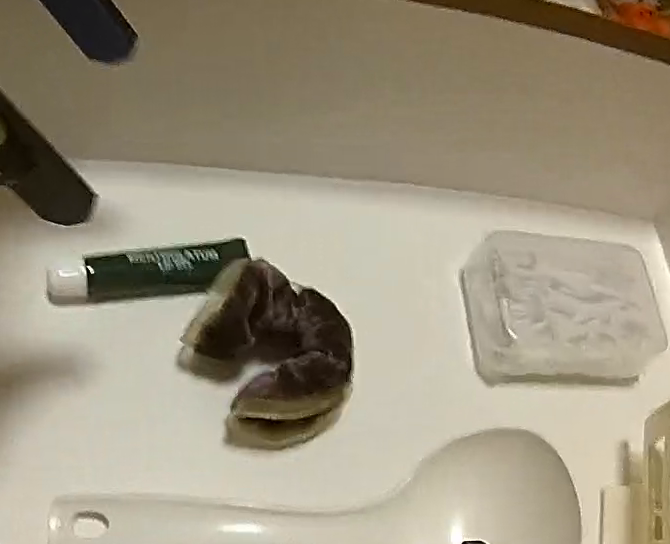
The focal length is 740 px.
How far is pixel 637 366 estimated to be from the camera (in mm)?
305

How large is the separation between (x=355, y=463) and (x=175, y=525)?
0.07 m

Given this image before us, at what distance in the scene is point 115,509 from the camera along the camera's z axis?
8.99 inches

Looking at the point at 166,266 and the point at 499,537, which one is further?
the point at 166,266

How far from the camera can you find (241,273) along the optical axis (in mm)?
260

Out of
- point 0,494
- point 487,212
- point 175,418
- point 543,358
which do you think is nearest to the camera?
point 0,494

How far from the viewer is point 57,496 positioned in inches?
9.26

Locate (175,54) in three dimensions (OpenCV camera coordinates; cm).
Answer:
(-5.9, -8.5, 27.3)

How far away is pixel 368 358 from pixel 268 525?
8.7 centimetres

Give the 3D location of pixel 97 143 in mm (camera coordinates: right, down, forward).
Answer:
(-102, -58, 308)

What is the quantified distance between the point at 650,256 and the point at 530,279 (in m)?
0.10

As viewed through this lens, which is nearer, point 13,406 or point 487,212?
point 13,406

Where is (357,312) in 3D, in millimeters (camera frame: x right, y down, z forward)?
(9, 16, 303)

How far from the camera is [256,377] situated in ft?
0.90

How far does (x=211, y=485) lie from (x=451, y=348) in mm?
115

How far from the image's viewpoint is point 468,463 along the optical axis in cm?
25.2

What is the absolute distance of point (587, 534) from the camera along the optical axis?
0.27m

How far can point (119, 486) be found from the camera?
24.2 cm

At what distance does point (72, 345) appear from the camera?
0.27 metres

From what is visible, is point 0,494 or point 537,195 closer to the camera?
point 0,494

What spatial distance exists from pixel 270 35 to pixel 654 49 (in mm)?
158

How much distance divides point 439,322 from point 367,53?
11.4 cm

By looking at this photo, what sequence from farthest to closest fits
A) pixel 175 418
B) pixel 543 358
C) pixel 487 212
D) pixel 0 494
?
1. pixel 487 212
2. pixel 543 358
3. pixel 175 418
4. pixel 0 494
